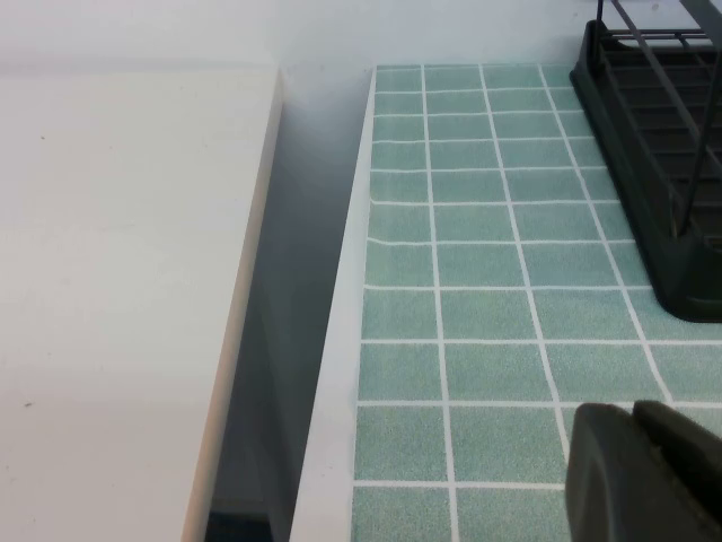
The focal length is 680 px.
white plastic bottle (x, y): Not in this picture
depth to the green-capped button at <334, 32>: Not visible
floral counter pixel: No floral counter in view
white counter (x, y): <114, 282>
